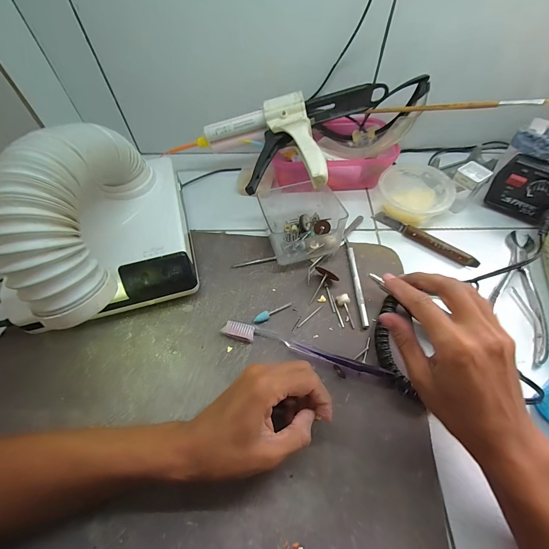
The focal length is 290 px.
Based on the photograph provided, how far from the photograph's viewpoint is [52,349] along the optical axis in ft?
1.10

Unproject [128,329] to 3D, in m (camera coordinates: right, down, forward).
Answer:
(-0.174, 0.066, 0.342)

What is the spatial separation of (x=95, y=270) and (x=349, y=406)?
0.27 metres

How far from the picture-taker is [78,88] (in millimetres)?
458

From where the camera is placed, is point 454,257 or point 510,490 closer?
point 510,490

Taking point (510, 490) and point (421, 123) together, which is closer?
point (510, 490)

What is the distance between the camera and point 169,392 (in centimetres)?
30.5

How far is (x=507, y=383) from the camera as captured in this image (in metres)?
0.21

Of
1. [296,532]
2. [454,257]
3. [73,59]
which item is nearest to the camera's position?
[296,532]

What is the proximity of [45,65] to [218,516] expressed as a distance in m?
0.59

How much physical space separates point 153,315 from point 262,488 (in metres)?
0.22

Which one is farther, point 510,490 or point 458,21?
point 458,21

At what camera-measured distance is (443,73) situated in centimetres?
69.4

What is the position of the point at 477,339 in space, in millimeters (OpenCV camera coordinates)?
(148, 48, 209)

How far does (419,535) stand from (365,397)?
0.363 feet

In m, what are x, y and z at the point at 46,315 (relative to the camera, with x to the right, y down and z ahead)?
(-0.175, 0.032, 0.219)

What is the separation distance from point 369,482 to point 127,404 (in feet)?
0.81

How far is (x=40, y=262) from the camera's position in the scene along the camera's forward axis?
205mm

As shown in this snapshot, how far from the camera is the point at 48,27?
1.304 ft

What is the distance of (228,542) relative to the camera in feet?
0.79

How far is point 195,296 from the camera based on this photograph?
36.3 cm

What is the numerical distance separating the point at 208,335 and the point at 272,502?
0.565 ft

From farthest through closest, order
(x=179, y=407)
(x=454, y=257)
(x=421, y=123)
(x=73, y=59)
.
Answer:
(x=421, y=123)
(x=73, y=59)
(x=454, y=257)
(x=179, y=407)
